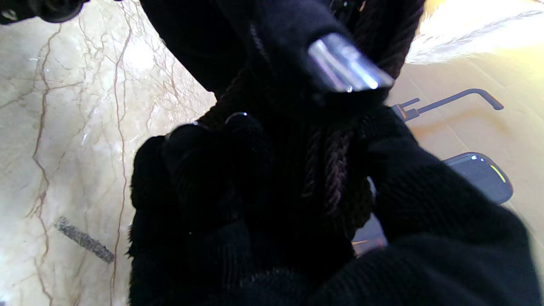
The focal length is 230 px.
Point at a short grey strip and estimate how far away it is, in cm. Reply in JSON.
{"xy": [83, 240], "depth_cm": 17.1}
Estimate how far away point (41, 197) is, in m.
0.156
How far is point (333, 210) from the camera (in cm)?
8.8
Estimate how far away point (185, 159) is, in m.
0.071
